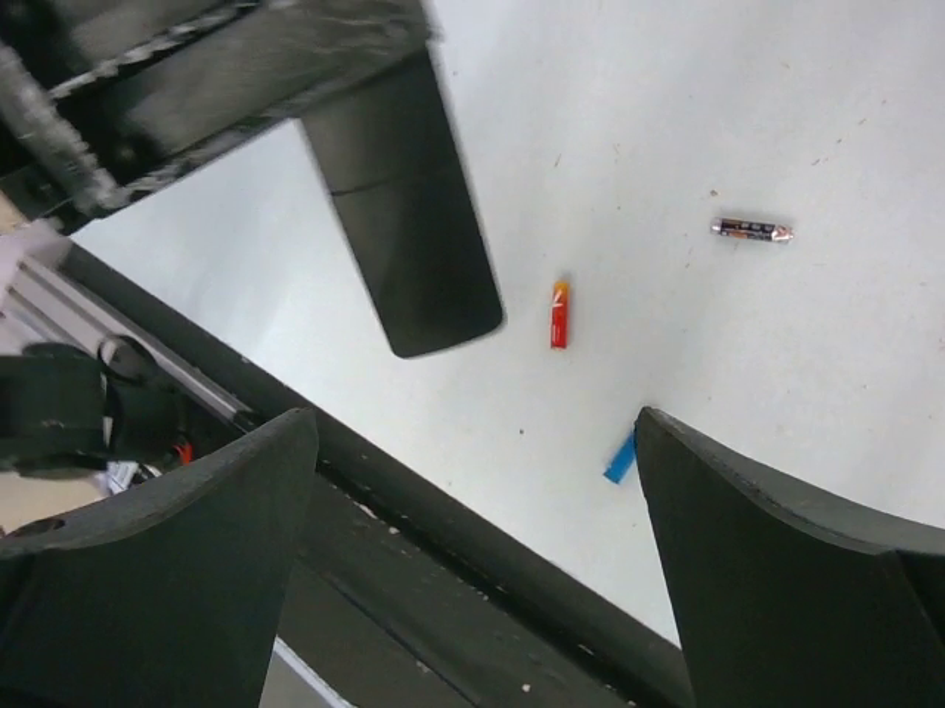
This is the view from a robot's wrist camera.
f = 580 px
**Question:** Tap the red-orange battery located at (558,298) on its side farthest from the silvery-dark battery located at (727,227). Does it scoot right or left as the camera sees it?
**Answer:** Right

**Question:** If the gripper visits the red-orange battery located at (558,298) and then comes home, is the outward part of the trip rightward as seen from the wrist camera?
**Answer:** Yes

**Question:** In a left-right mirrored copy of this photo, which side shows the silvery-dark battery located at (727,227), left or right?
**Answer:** Left

